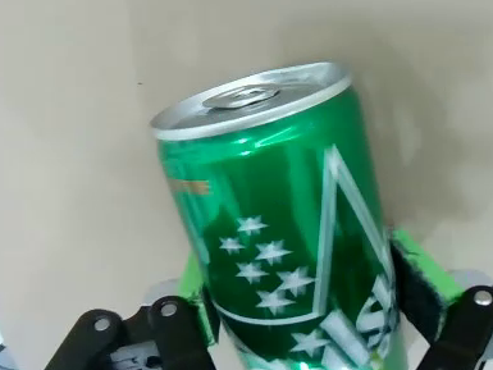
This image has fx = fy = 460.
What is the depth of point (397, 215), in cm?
14.5
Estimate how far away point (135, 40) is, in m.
0.141
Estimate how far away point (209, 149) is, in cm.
9.1
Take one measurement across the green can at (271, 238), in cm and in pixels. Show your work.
True size ≈ 4.4 cm
Endpoints: (196, 255), (381, 214)
Apparent size = sqrt((381 - 196)^2 + (255 - 214)^2) = 189 px
